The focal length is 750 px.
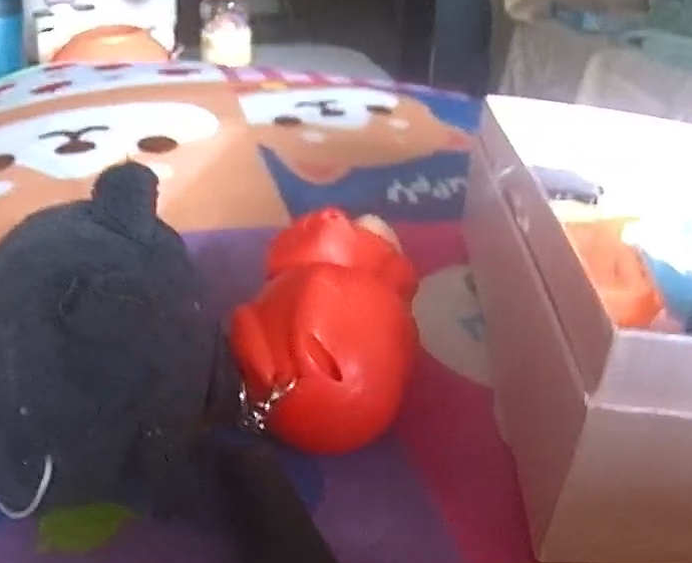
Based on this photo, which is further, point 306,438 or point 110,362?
point 306,438

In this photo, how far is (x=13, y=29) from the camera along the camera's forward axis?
2.201 feet

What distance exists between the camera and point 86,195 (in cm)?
33.8

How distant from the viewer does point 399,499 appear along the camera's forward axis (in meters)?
0.193

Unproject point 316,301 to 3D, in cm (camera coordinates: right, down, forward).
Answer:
(-0.8, 0.5, 19.1)

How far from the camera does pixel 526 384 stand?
200 mm

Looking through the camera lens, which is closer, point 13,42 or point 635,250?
point 635,250

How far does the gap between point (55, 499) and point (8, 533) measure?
0.084 feet

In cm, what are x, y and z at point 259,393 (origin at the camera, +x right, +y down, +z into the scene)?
(-2.2, 2.8, 18.8)

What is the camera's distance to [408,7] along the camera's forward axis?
7.650 feet

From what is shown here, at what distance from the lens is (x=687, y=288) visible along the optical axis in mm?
225

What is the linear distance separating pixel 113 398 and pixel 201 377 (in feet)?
0.085

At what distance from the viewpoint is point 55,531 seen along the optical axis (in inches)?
6.79

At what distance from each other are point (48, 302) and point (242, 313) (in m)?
0.059

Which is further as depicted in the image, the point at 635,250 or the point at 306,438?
the point at 635,250

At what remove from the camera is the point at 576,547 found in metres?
0.169

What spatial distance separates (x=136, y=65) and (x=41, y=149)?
0.585 ft

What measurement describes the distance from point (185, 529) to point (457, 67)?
6.850 feet

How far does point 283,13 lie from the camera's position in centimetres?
379.3

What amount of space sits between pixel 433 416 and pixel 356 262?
0.171 feet

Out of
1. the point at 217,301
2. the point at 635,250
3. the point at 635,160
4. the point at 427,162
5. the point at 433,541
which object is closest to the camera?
the point at 433,541

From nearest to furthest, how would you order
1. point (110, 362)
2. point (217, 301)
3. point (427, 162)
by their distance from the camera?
point (110, 362) < point (217, 301) < point (427, 162)

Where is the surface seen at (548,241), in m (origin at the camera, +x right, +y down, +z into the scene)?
(0.054, -0.012, 0.196)
